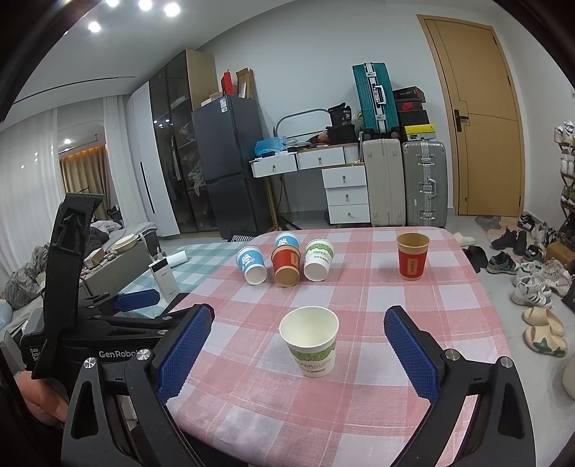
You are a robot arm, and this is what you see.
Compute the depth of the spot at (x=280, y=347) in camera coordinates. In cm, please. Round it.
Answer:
Somewhere near 34 cm.
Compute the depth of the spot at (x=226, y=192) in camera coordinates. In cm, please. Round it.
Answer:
Somewhere near 211 cm.
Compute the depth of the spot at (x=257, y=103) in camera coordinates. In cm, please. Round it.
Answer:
Somewhere near 208 cm.
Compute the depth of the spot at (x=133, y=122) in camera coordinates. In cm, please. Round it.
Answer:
Somewhere near 217 cm.
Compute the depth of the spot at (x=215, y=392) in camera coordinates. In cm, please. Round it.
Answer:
Somewhere near 26 cm.
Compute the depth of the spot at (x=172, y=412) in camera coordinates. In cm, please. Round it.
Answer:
Somewhere near 22 cm.
